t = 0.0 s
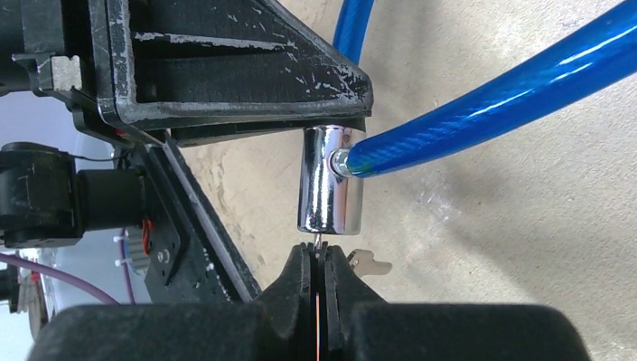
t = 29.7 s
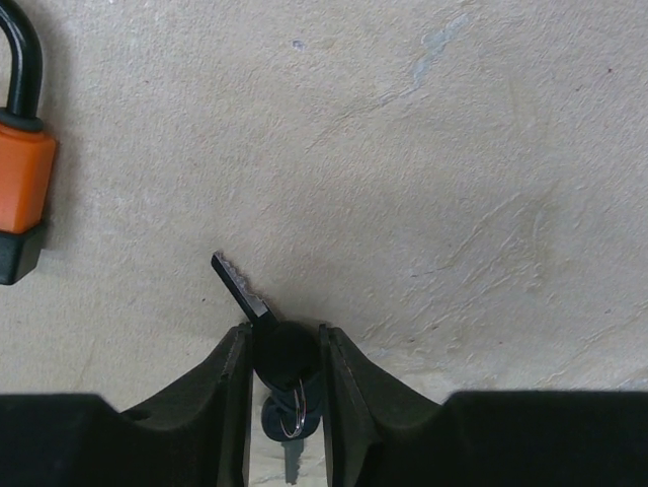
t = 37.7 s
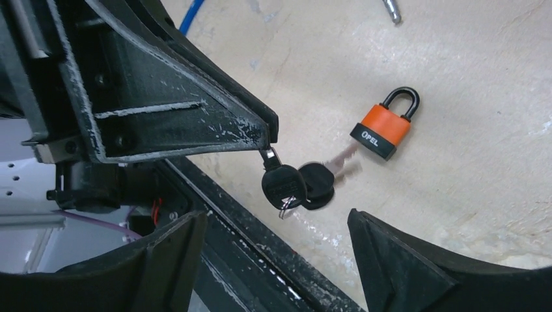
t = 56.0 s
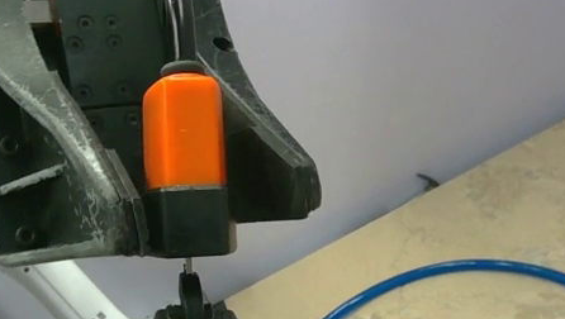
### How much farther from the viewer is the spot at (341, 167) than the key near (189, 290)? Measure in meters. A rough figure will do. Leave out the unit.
0.71

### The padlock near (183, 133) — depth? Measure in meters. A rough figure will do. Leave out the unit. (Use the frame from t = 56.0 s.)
0.12

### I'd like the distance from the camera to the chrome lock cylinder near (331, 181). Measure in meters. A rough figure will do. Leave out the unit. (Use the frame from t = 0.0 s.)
0.14

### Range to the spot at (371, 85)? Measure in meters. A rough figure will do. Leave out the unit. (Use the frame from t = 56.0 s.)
0.82

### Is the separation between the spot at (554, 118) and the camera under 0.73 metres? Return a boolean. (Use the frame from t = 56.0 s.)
False

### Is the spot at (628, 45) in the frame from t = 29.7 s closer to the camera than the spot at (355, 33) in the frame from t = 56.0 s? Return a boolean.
True

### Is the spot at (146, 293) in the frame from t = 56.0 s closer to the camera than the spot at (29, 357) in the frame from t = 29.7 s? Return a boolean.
False

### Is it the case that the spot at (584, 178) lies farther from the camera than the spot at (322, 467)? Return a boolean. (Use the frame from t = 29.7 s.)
False

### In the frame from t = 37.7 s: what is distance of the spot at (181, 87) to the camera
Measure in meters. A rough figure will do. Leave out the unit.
0.13

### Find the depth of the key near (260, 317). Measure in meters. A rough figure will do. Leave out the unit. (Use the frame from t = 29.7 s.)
0.14

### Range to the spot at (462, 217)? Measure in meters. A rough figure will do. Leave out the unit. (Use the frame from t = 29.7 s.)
0.14

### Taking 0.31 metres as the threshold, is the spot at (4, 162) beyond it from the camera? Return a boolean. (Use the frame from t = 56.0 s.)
False

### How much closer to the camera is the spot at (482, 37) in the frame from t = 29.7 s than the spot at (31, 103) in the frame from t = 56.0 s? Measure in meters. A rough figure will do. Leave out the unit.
0.02

